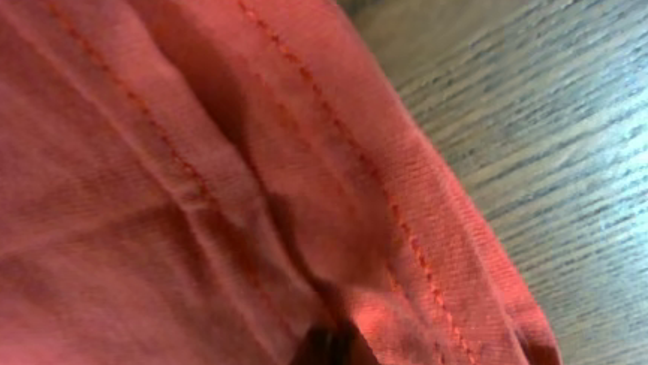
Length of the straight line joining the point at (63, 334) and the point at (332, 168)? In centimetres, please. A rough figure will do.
approx. 6 cm
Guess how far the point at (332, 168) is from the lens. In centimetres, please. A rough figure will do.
approx. 7 cm
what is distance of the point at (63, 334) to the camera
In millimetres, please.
approx. 94 mm
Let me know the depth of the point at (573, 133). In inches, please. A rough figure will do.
approx. 3 in
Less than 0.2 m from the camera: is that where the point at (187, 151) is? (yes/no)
yes
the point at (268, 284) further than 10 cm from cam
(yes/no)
no
